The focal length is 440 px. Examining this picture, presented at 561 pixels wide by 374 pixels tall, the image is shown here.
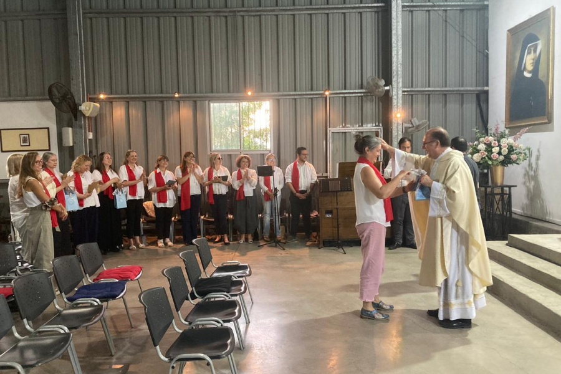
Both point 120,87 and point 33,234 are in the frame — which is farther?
point 120,87

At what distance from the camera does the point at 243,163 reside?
26.5 ft

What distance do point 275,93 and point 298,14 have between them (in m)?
1.70

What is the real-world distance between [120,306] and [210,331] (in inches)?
93.5

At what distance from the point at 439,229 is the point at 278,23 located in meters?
6.66

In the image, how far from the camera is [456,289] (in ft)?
12.9

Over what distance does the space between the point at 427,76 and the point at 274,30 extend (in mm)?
3367

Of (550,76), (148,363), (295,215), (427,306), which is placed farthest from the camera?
(295,215)

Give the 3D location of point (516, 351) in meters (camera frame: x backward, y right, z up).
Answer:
(-3.48, 1.86, -1.30)

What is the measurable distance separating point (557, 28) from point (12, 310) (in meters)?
8.15

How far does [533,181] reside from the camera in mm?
7520

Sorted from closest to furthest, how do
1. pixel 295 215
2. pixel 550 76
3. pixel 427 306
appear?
pixel 427 306, pixel 550 76, pixel 295 215

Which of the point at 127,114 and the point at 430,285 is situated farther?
the point at 127,114

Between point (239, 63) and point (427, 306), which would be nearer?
point (427, 306)

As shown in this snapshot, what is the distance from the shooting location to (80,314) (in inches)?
134

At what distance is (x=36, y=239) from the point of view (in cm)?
505

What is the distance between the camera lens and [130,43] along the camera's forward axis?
9.21 metres

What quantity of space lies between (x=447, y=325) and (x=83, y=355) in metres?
3.12

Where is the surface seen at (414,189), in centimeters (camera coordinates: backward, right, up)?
(-421, 127, -2)

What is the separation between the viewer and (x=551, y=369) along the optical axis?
3.18 metres

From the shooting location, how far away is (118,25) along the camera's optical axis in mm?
9188

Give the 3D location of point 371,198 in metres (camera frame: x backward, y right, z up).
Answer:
(-4.03, 0.83, -0.10)

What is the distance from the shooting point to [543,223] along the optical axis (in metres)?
7.01
